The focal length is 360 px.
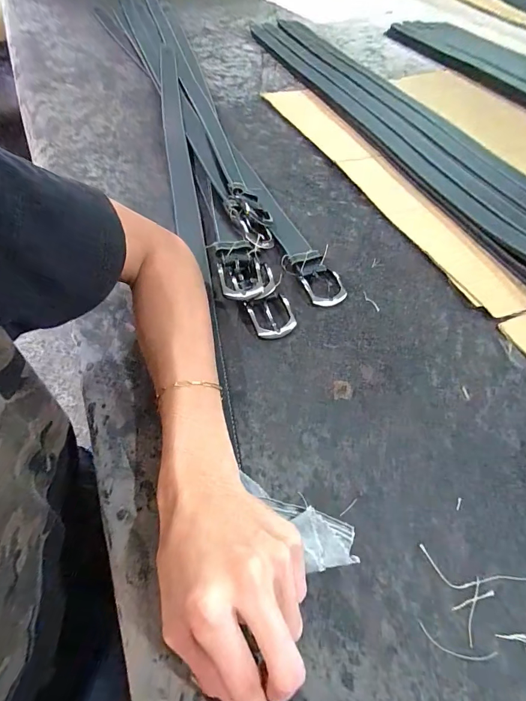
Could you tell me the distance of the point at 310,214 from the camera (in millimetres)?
494

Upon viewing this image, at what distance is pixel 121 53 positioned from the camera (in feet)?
2.618

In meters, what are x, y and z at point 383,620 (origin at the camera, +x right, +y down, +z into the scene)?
(0.080, 0.178, 0.242)

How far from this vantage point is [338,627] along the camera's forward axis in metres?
0.239

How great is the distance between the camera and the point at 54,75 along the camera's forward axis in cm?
70.7

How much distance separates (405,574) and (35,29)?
4.046 ft

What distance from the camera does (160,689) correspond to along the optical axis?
8.71 inches

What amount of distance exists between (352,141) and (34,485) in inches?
24.95

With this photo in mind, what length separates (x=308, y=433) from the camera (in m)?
0.315

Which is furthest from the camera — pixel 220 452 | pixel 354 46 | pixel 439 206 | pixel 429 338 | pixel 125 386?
pixel 354 46

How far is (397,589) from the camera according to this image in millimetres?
251

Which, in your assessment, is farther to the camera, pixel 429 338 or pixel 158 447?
pixel 429 338

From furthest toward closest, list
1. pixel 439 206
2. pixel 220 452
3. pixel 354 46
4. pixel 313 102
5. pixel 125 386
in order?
1. pixel 354 46
2. pixel 313 102
3. pixel 439 206
4. pixel 125 386
5. pixel 220 452

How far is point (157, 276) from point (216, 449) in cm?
16.1

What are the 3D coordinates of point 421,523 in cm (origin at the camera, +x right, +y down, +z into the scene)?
(12.0, 13.1, 27.5)

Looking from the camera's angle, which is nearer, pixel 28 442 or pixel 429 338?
pixel 28 442

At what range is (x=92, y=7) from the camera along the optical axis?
92.3cm

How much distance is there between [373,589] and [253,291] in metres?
0.277

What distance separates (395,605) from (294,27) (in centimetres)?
112.5

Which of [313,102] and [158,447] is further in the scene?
[313,102]

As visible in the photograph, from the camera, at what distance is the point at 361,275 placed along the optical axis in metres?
0.428

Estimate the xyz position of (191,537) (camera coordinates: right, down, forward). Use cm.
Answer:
(-4.0, 10.6, 20.8)

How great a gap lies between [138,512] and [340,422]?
0.176 m
